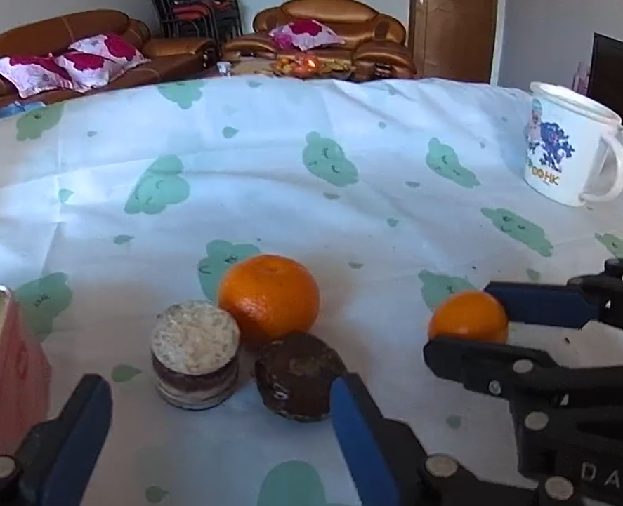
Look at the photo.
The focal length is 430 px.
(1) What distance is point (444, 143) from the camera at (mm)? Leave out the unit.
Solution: 403
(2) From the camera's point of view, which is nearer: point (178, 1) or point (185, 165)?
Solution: point (185, 165)
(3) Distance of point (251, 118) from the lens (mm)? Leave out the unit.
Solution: 363
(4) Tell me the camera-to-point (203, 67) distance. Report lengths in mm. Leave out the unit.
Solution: 3035
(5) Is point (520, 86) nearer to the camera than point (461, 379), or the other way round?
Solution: point (461, 379)
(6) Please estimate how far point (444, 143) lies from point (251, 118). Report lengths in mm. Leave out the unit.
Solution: 190
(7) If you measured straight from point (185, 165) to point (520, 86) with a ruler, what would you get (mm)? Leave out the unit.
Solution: 3881
